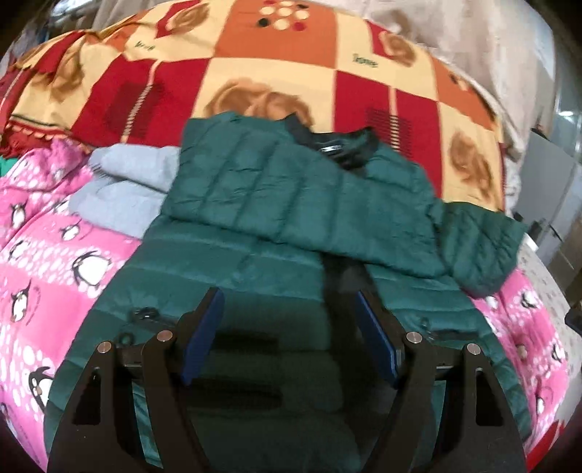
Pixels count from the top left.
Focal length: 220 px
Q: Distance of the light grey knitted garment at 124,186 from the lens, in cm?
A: The light grey knitted garment at 124,186 sits about 27.7 centimetres away.
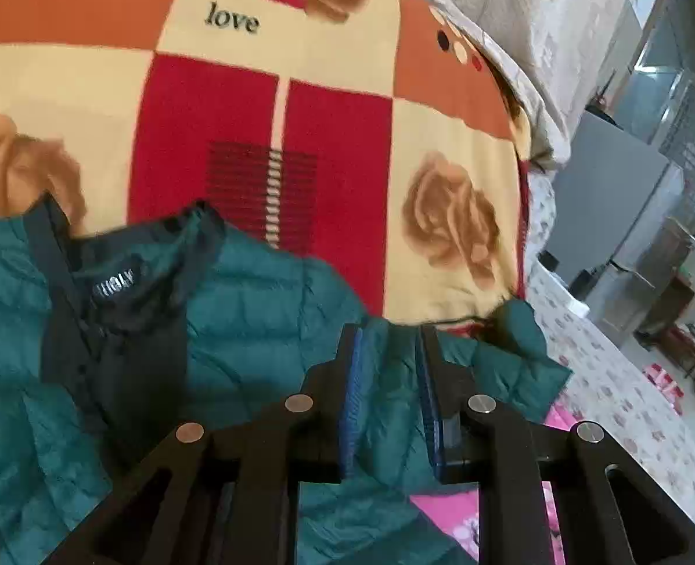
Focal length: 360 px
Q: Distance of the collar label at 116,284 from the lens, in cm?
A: The collar label at 116,284 sits about 23.5 centimetres away.
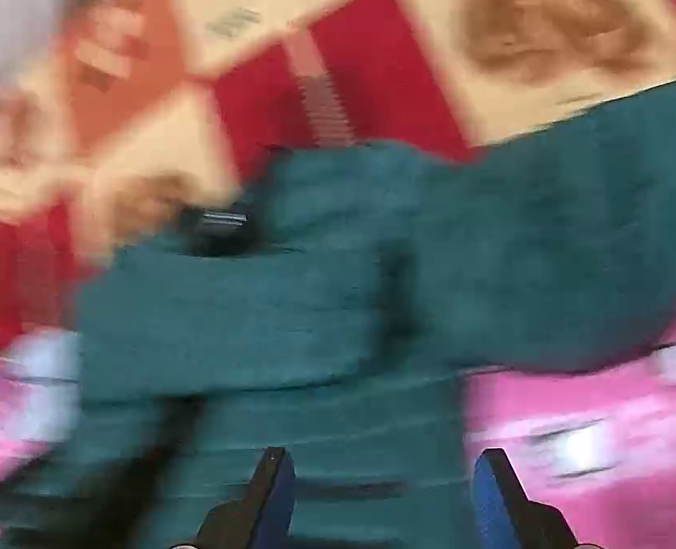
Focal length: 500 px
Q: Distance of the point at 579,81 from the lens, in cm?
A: The point at 579,81 sits about 39.7 centimetres away.
